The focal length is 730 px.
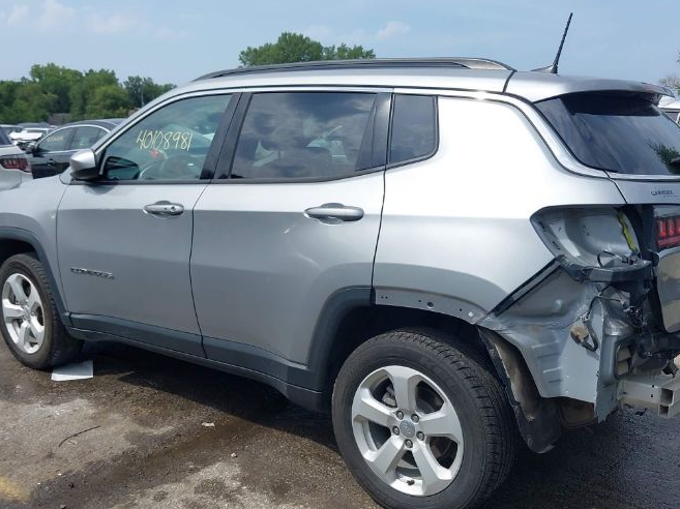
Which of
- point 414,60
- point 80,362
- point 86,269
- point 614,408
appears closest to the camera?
point 614,408

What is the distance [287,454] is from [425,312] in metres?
1.22

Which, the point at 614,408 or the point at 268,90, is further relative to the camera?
the point at 268,90

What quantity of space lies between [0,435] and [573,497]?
3.07 metres

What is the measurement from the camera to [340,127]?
3.49 m

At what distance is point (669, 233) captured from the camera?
9.66ft

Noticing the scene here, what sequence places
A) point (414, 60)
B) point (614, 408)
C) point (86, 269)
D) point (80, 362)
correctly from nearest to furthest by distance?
point (614, 408) < point (414, 60) < point (86, 269) < point (80, 362)

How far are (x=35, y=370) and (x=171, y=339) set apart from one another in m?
1.57

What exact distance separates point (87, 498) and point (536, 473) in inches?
85.6

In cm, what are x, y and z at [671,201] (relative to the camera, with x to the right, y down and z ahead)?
(134, -22, 296)

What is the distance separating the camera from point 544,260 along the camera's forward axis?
272cm

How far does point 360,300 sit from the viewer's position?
10.4ft

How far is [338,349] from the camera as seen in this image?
3.41 m

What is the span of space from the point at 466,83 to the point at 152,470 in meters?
2.40

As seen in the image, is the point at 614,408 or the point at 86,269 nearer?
the point at 614,408

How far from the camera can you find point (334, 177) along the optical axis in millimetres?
3389

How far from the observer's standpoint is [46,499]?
3399mm

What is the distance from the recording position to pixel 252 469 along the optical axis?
145 inches

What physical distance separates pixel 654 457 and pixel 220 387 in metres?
2.64

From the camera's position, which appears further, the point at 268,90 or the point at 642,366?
the point at 268,90

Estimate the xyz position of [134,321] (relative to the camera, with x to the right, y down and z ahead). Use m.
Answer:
(-1.20, 0.39, 4.28)

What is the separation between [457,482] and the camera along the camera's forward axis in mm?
2988

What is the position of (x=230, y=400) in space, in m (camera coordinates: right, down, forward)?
(-0.69, 0.92, 4.58)
